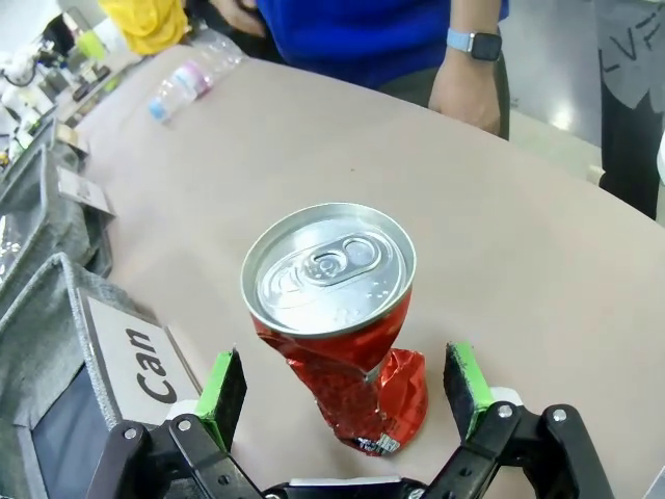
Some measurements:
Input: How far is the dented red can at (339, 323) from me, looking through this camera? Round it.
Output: approximately 10cm
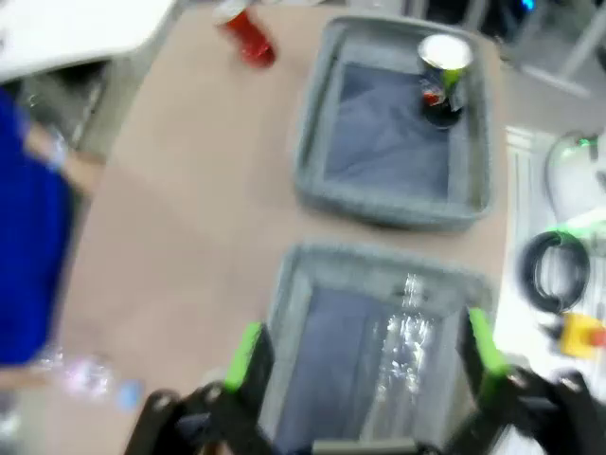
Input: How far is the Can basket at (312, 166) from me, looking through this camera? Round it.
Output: approximately 42cm
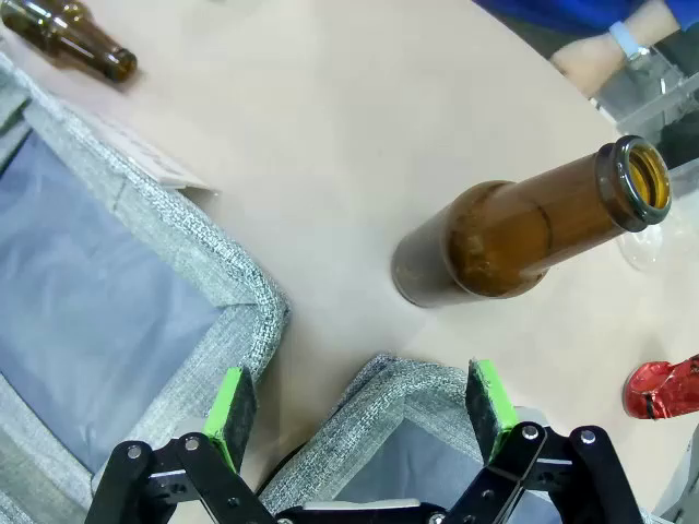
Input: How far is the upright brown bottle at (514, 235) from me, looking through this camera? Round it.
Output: approximately 15cm
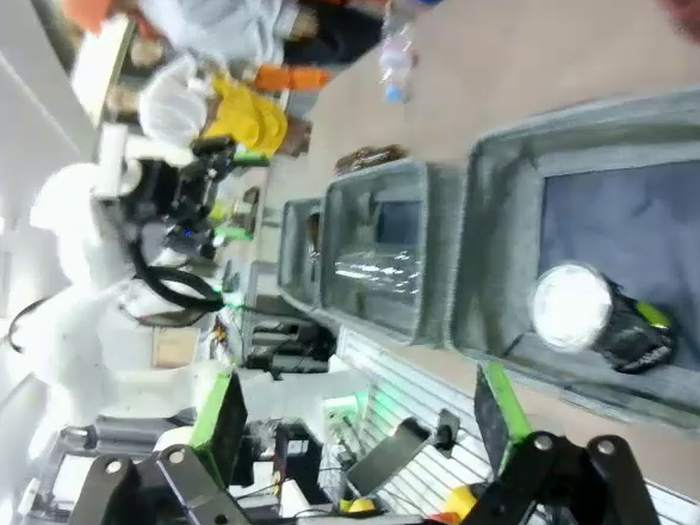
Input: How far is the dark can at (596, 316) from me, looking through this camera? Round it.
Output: approximately 23cm
